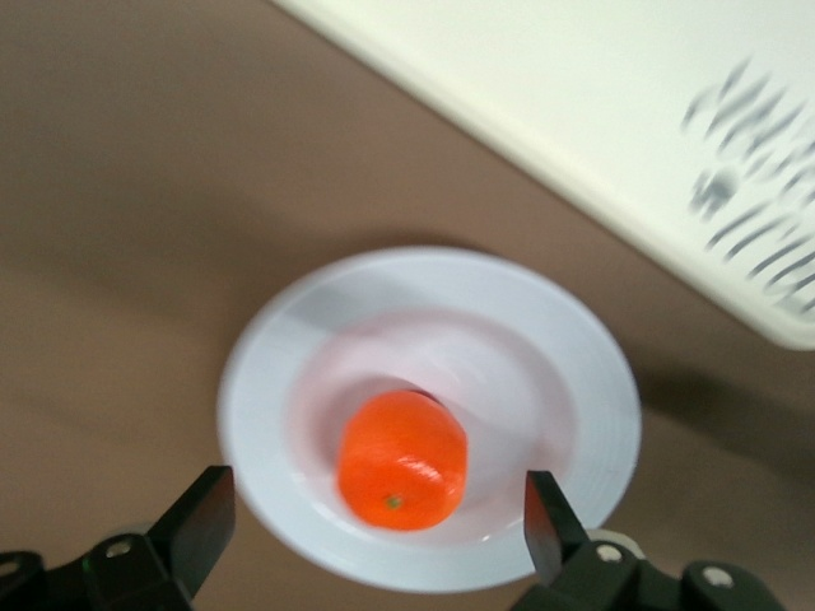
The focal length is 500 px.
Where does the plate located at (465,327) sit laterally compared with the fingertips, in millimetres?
right: 38mm
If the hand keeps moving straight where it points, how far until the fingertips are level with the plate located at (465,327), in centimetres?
roughly 10.0cm
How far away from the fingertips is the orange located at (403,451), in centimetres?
roughly 7.4cm
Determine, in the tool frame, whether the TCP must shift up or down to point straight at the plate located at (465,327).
up
